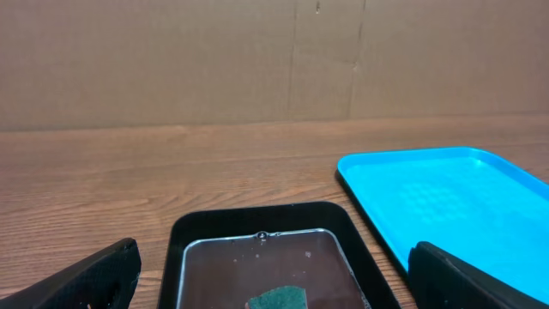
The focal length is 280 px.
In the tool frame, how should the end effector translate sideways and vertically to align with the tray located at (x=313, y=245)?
4.4 cm right / 15.9 cm down.
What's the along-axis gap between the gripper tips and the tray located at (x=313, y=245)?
Roughly 16.9 cm.
